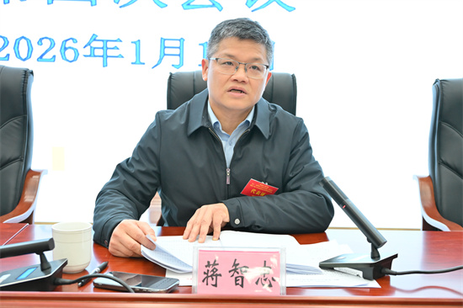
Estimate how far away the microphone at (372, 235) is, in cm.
130.1
